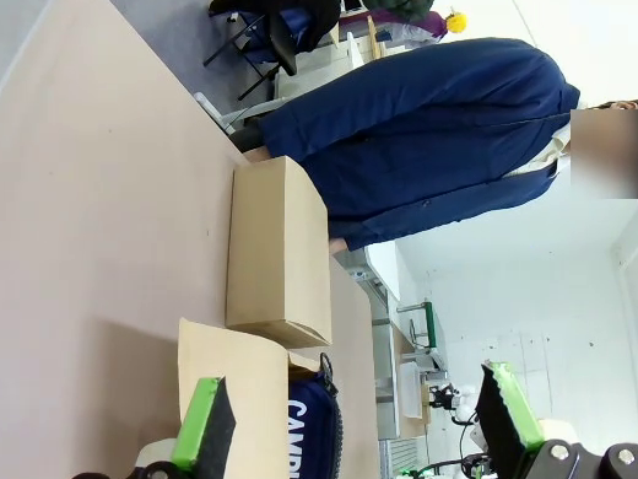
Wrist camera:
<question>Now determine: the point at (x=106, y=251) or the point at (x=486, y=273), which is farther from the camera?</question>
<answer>The point at (x=486, y=273).</answer>
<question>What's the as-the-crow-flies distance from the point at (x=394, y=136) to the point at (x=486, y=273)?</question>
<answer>~353 centimeters.</answer>
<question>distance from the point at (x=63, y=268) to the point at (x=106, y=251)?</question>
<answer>~6 centimeters.</answer>
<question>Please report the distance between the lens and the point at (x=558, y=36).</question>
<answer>~241 centimeters.</answer>
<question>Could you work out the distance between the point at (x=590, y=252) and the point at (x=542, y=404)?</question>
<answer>~151 centimeters.</answer>
